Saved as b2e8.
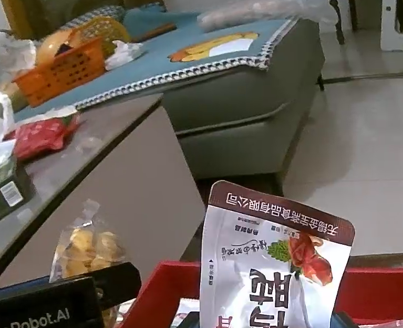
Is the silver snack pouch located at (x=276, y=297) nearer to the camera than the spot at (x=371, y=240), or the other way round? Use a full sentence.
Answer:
Of the silver snack pouch located at (x=276, y=297) and the spot at (x=371, y=240), the one nearer the lens is the silver snack pouch located at (x=276, y=297).
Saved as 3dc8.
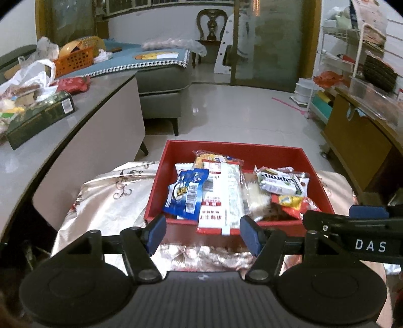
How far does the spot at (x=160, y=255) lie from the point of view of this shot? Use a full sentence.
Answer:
The camera sees the spot at (x=160, y=255) at a depth of 25.9 cm.
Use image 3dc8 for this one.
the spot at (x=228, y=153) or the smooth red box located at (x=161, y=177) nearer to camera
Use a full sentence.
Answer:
Between the spot at (x=228, y=153) and the smooth red box located at (x=161, y=177), the one closer to the camera is the smooth red box located at (x=161, y=177).
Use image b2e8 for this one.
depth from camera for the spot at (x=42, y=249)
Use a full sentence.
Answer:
The spot at (x=42, y=249) lies at roughly 48.6 cm from the camera.
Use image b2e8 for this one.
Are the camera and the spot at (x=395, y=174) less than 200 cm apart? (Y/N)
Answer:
Y
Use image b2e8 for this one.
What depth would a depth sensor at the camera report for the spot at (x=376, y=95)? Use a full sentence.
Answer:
The camera depth at the spot at (x=376, y=95) is 144.2 cm.
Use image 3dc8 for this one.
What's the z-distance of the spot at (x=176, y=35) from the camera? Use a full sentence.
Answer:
The z-distance from the camera to the spot at (x=176, y=35) is 224.4 cm.
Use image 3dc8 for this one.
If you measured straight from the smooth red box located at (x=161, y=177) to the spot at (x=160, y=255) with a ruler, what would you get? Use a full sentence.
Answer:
As the crow flies, the smooth red box located at (x=161, y=177) to the spot at (x=160, y=255) is 12.5 cm.
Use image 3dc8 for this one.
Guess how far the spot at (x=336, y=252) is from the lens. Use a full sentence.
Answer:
The range from the camera to the spot at (x=336, y=252) is 6.5 cm.
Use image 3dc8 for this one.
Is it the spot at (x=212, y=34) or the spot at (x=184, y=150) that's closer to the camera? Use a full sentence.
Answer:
Between the spot at (x=184, y=150) and the spot at (x=212, y=34), the nearer to the camera turns out to be the spot at (x=184, y=150).
